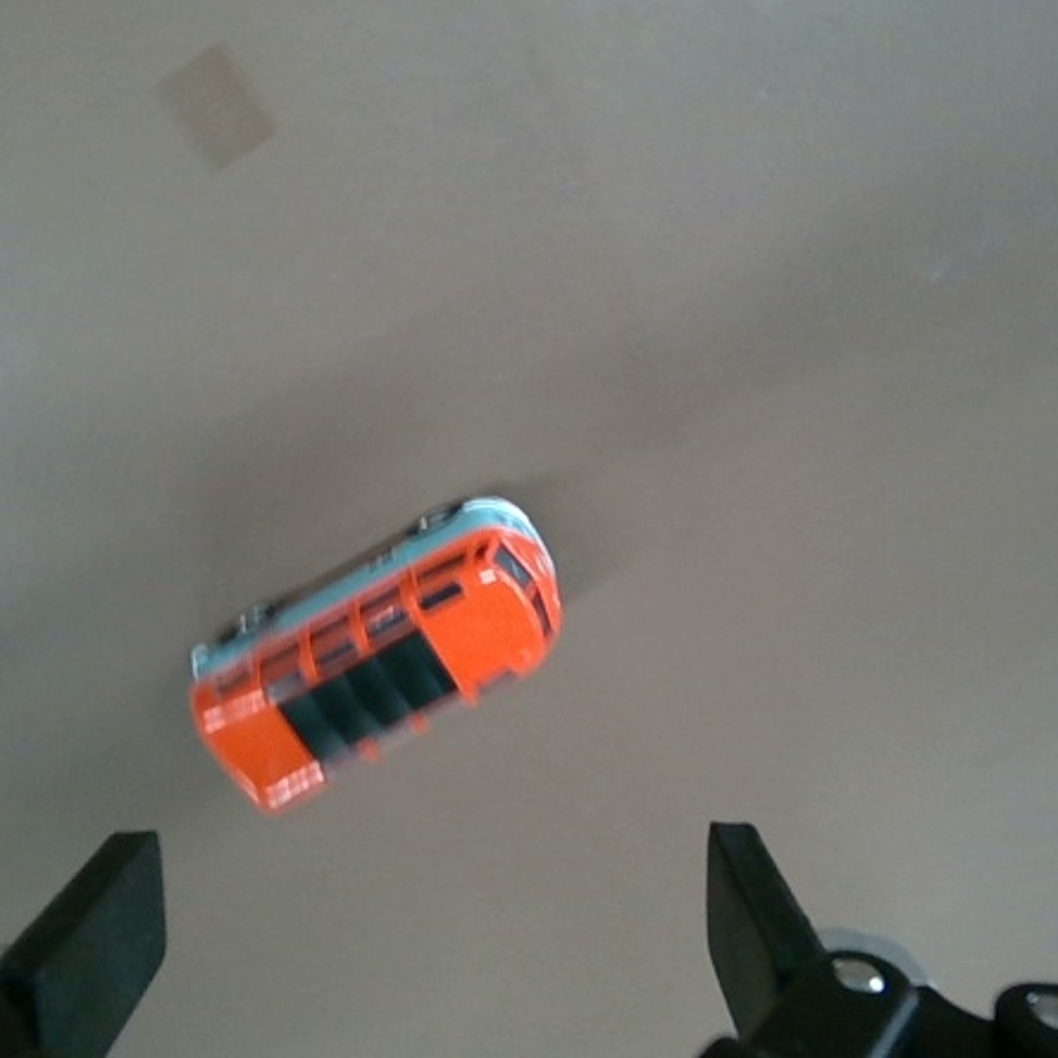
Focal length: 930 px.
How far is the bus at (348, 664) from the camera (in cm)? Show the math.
Real size ~ 12.5 cm
Edges: (205, 744), (548, 553)
Size in the image = sqrt((548 - 205)**2 + (744 - 553)**2) = 393 px
Distance from the camera = focal length * real size / size in the image = 930 * 12.5 / 393 = 29.6 cm
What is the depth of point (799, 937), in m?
0.12
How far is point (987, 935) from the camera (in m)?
0.41
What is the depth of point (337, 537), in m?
0.32
